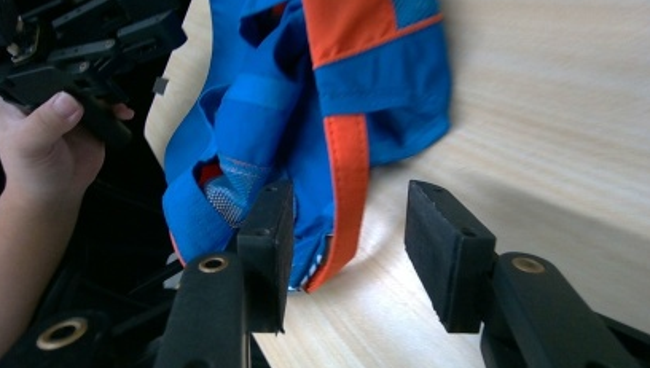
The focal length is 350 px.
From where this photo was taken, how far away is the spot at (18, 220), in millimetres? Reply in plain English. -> From the lens, the spot at (18, 220) is about 304 millimetres away.
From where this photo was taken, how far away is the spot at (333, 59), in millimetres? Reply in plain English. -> From the lens, the spot at (333, 59) is about 124 millimetres away.
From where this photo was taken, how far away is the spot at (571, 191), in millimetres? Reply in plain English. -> From the lens, the spot at (571, 191) is about 99 millimetres away.
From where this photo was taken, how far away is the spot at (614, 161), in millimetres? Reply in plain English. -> From the lens, the spot at (614, 161) is about 94 millimetres away.
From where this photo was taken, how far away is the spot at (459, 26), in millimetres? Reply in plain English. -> From the lens, the spot at (459, 26) is about 139 millimetres away.
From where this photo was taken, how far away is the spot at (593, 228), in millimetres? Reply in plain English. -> From the lens, the spot at (593, 228) is about 94 millimetres away.
